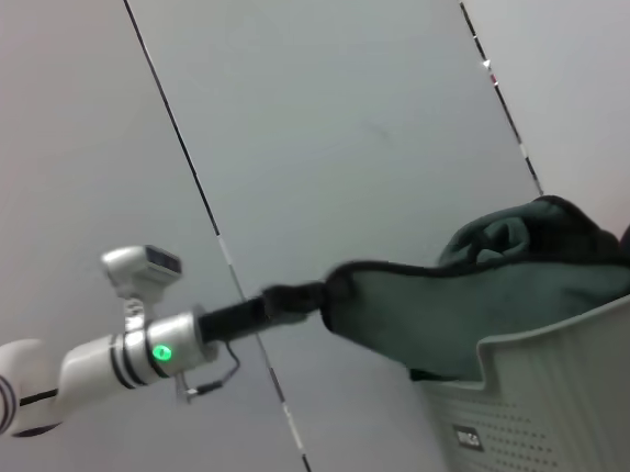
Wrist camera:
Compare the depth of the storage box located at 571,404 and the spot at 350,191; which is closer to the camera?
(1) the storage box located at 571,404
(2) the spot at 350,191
1

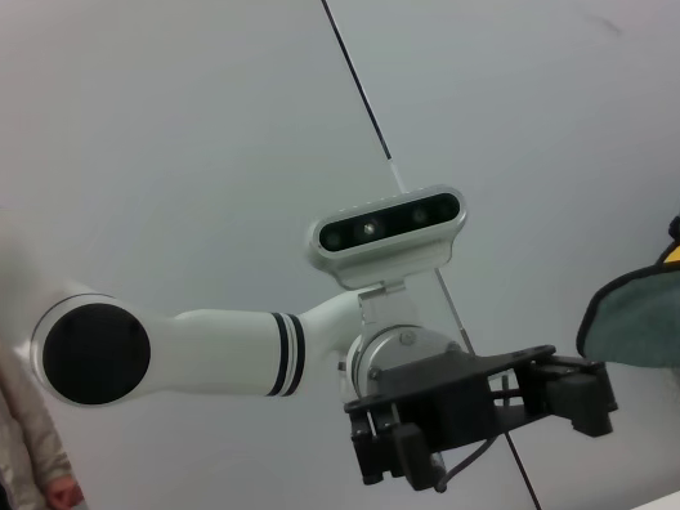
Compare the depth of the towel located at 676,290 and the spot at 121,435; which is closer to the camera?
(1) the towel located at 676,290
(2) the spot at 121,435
1

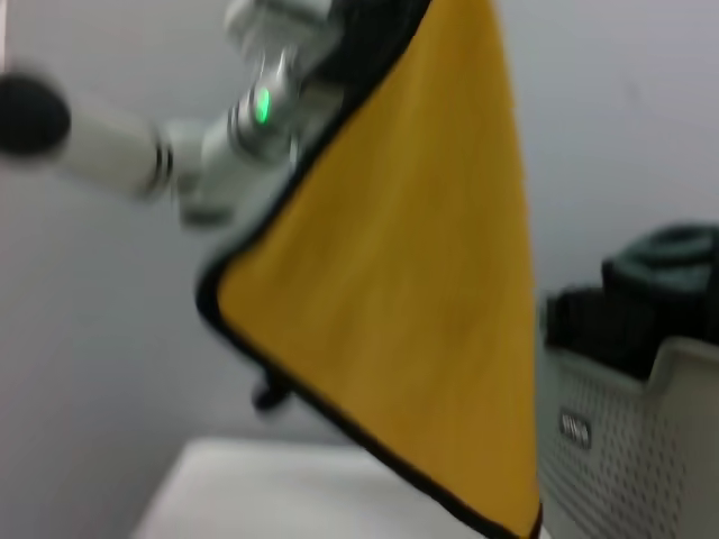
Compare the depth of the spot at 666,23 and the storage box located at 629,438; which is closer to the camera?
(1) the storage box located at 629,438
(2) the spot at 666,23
1

